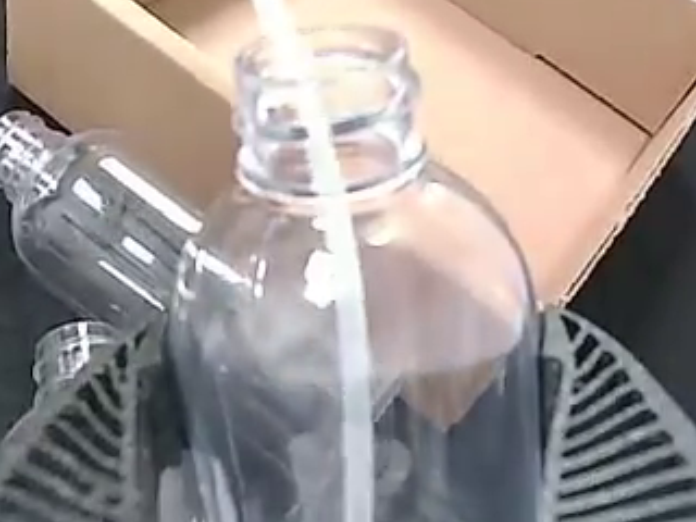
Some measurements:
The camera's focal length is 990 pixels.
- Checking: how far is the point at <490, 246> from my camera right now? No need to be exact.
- 118 millimeters or so.
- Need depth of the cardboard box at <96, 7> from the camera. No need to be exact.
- The depth is 227 millimeters.
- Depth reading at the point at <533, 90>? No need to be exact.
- 324 millimeters or so.
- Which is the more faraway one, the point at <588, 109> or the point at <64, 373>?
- My answer is the point at <588, 109>.
